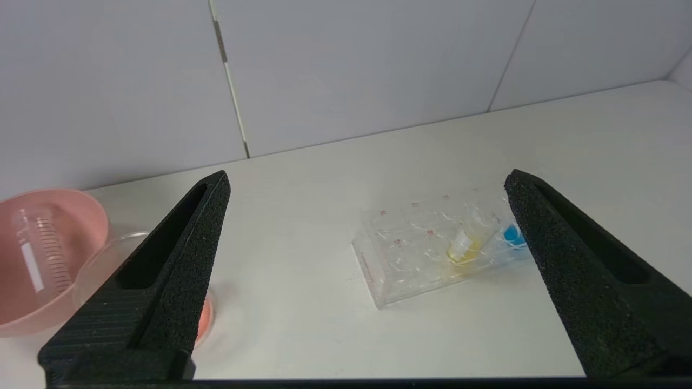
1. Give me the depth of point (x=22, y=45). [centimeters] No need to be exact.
32 cm
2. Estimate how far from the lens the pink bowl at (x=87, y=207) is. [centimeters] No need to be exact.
37 cm
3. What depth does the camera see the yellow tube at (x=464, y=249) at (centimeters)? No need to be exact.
35 cm
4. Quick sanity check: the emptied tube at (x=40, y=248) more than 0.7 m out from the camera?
No
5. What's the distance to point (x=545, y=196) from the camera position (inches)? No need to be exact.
4 in
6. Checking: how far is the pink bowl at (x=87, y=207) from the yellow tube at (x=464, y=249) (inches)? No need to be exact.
16 in
